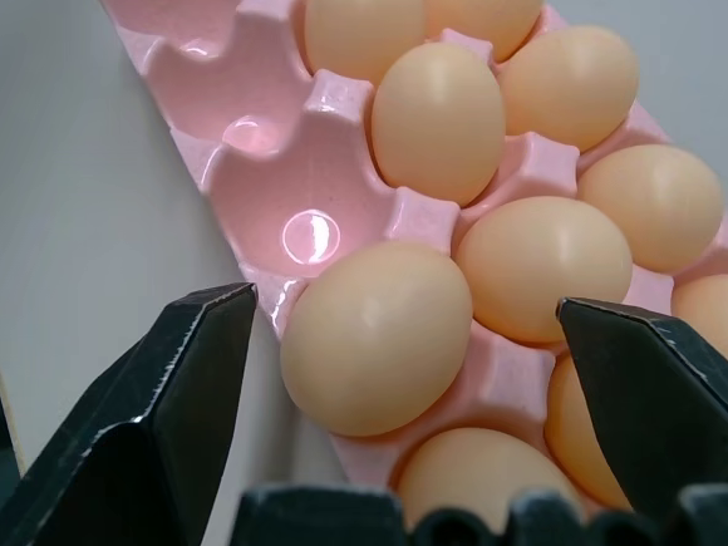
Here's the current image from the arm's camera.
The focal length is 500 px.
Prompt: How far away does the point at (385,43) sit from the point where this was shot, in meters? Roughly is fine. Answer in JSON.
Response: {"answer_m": 0.15}

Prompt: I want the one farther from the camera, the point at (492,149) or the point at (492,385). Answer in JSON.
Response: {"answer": "point at (492,149)"}

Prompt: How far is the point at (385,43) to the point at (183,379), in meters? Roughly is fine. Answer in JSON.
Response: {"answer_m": 0.13}

